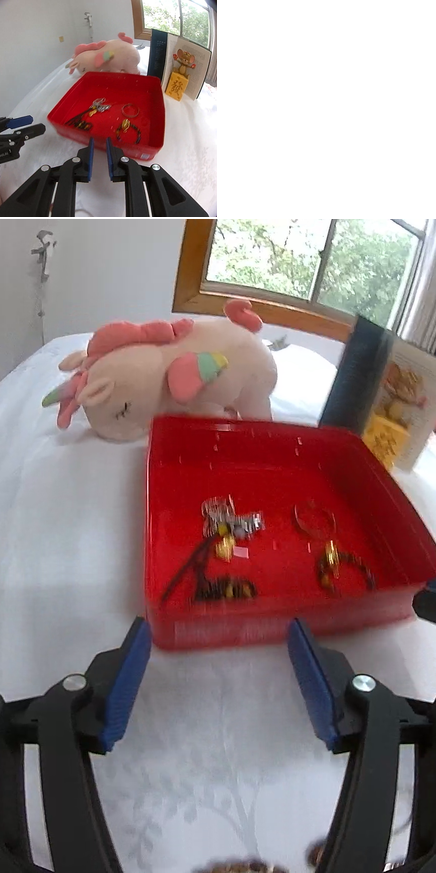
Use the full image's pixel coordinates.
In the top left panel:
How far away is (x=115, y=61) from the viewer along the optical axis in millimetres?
365

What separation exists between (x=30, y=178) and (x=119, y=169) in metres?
0.07

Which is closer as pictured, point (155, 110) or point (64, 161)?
point (64, 161)

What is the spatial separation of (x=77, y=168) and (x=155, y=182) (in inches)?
2.35

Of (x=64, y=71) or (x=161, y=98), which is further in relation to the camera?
(x=64, y=71)

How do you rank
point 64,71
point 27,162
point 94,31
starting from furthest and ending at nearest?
1. point 94,31
2. point 64,71
3. point 27,162

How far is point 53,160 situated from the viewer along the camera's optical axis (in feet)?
0.65

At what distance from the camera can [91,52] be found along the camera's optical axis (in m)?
0.36

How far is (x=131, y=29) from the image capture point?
1263mm

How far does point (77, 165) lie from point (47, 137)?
233 mm

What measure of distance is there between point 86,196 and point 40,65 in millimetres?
1356

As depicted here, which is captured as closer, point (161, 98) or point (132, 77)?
point (161, 98)

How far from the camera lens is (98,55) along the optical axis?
0.35m

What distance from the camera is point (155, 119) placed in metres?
0.24

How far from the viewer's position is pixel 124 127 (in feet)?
0.80

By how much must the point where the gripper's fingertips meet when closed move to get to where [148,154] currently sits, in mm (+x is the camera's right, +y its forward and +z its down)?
(80, 23, 33)

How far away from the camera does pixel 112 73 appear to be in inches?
12.86

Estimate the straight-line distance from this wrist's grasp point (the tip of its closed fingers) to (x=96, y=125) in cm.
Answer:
13.9

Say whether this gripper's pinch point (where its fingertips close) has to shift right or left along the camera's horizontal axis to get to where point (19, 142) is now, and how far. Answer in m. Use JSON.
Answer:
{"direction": "left", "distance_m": 0.103}

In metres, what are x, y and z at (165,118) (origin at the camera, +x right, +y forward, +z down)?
(0.164, 0.259, 0.026)

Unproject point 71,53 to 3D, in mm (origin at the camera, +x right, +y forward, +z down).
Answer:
(-580, 1415, -910)

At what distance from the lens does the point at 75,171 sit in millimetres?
64

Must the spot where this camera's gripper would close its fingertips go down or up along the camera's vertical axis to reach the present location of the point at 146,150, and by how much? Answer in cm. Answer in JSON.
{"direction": "down", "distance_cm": 2.3}

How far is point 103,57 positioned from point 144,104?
0.22 m

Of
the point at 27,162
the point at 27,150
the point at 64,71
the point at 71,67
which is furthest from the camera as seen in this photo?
the point at 64,71

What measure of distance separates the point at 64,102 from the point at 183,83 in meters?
0.38

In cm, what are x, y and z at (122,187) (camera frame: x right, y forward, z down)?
(3.1, 15.2, 15.1)
